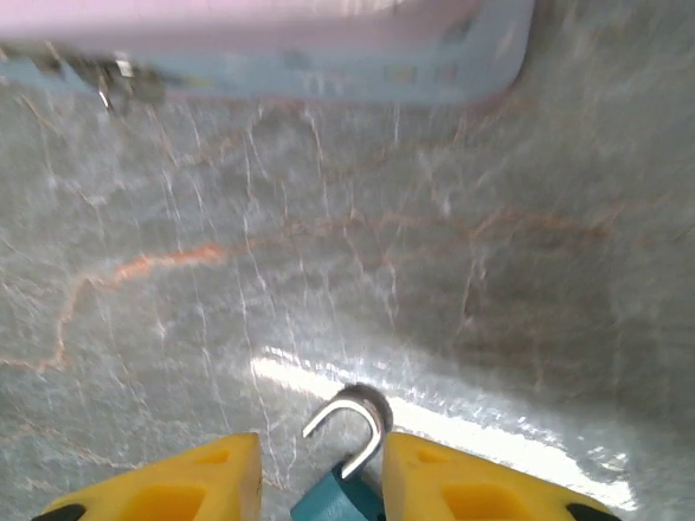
Q: how far are the fingertips from the small teal padlock in cm? Just the number.
6
